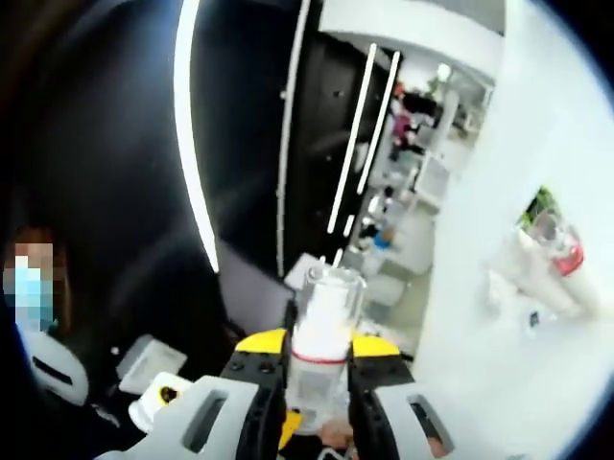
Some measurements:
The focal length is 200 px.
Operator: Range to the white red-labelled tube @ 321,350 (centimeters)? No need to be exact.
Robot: 9 cm.
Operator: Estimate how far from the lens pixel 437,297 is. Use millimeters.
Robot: 596 mm.
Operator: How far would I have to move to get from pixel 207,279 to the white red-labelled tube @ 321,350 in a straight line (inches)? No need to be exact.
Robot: 118 in.
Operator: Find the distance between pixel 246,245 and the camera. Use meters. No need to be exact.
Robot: 3.22 m.
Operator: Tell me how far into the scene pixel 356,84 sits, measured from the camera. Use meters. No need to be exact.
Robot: 3.49 m.
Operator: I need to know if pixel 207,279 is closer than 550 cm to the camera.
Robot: Yep.
